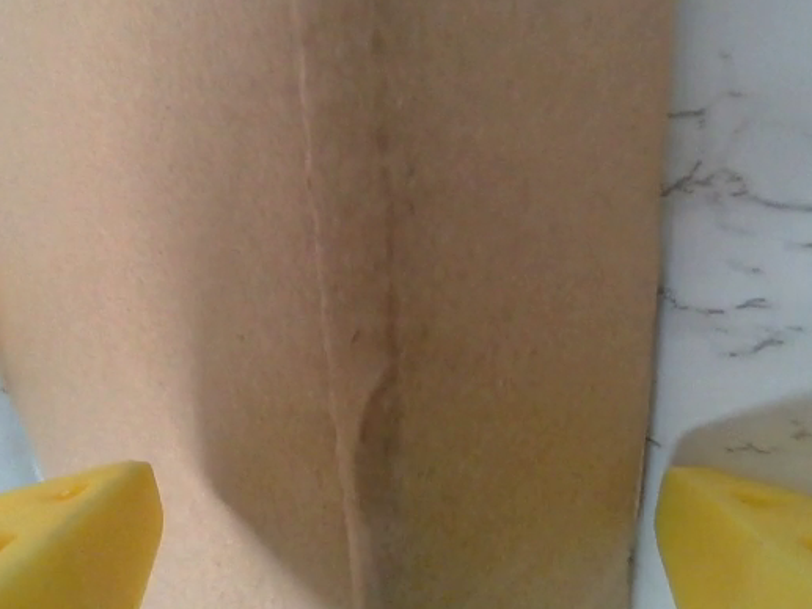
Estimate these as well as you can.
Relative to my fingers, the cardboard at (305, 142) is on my left.
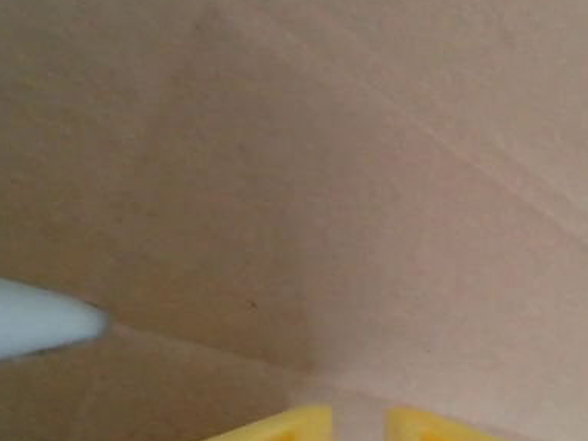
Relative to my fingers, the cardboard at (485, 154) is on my right.
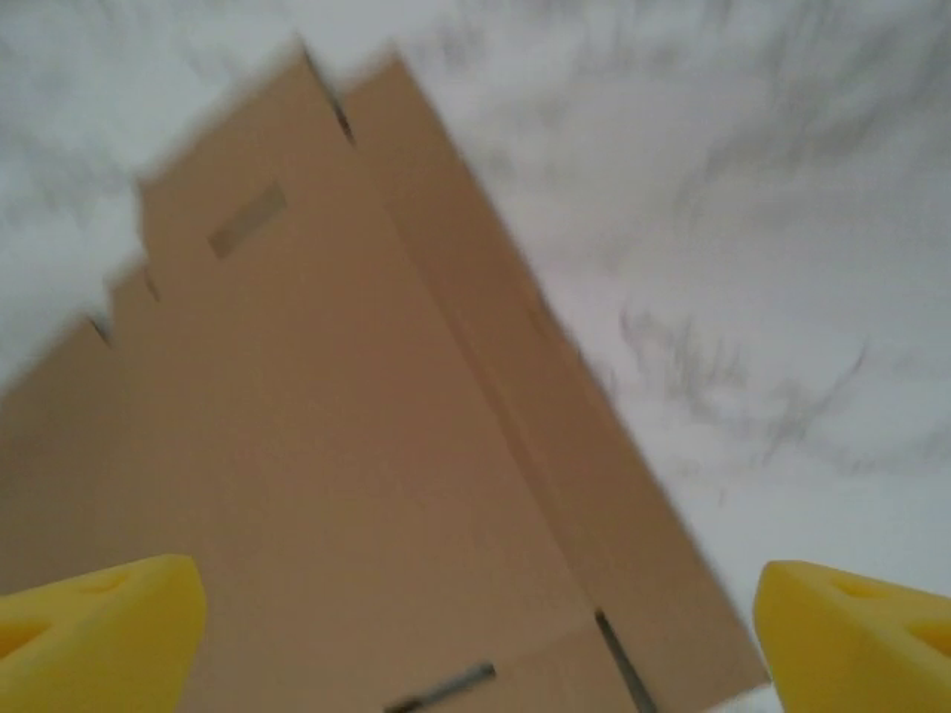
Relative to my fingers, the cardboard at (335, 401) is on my left.
